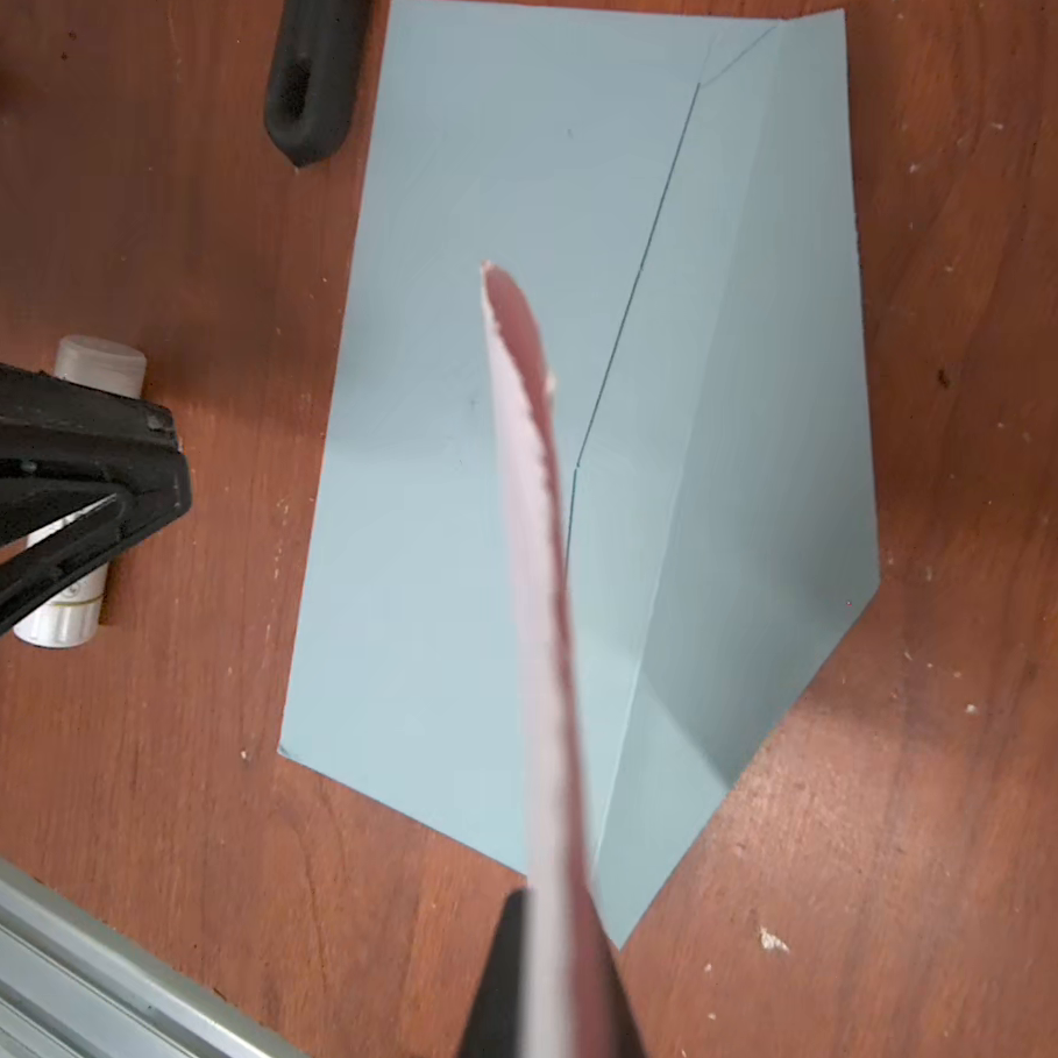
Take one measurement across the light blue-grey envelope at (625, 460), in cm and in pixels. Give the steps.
Real span ≈ 15.5 cm
Edge pixels: (330, 416), (873, 498)
Span in the image = √((873 − 330)² + (498 − 416)²) = 549 px
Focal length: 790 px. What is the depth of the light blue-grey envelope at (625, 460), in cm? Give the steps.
Distance = focal length × real span / span in the image = 790 × 15.5 / 549 = 22.3 cm
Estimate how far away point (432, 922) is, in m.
0.243
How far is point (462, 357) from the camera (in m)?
0.224
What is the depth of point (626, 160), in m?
0.203
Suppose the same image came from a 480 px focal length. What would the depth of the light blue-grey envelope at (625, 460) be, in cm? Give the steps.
Distance = focal length × real span / span in the image = 480 × 15.5 / 549 = 13.6 cm
